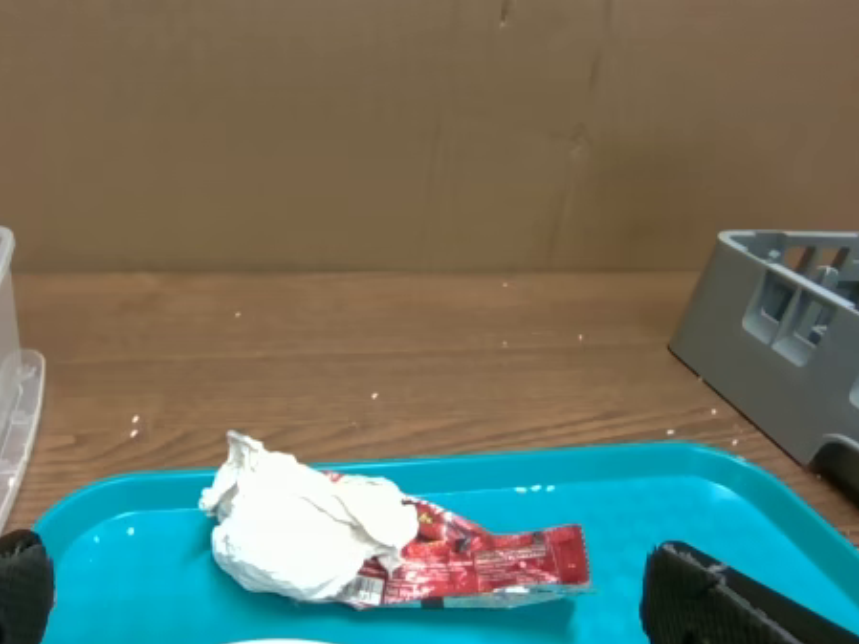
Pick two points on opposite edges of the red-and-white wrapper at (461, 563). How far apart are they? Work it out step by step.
True span ≈ 4.1 cm
Opposite edges: (461, 518), (462, 606)
Apparent span = √((462 - 461)² + (606 - 518)²) = 88 px
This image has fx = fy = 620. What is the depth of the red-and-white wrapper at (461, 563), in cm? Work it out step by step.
Distance = focal length × true span / apparent span = 620 × 4.1 / 88 = 28.9 cm
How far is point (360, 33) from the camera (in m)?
0.52
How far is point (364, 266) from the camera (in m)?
0.63
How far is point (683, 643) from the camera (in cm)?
8.5
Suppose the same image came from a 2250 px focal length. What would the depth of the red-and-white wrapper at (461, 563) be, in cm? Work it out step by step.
Distance = focal length × true span / apparent span = 2250 × 4.1 / 88 = 104.8 cm
